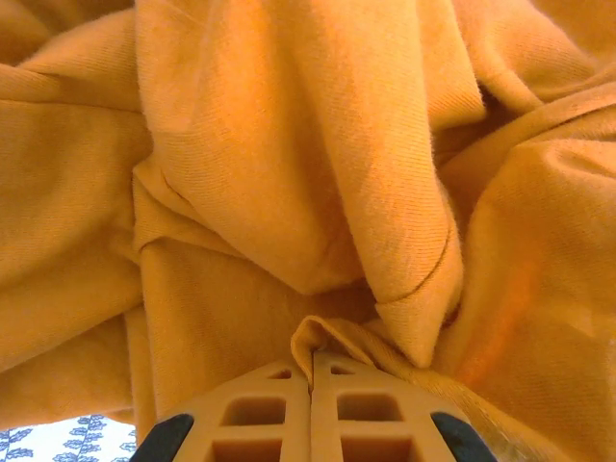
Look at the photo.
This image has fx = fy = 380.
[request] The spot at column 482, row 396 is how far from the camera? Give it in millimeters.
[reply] 80 mm.
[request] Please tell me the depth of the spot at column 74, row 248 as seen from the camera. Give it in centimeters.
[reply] Roughly 9.3 cm from the viewpoint.
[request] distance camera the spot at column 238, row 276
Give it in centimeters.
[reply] It's 9.8 cm away.
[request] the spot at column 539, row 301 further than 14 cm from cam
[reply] No.
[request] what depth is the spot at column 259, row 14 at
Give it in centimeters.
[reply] Roughly 6.4 cm from the viewpoint.
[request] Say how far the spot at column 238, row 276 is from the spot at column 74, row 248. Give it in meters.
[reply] It comes to 0.041 m.
